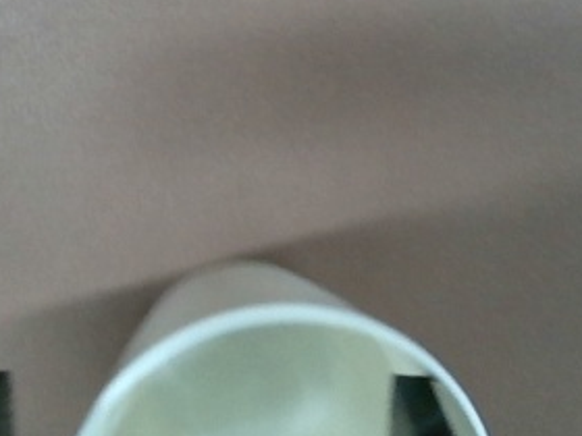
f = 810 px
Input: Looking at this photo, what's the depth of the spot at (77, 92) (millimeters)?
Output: 207 mm
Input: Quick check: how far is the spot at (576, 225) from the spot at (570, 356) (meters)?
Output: 0.037 m
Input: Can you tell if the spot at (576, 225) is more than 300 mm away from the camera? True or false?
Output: false
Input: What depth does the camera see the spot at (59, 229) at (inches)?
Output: 8.4 in
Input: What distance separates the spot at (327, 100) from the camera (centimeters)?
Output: 21.4 cm
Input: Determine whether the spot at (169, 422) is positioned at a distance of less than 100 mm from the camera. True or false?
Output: false
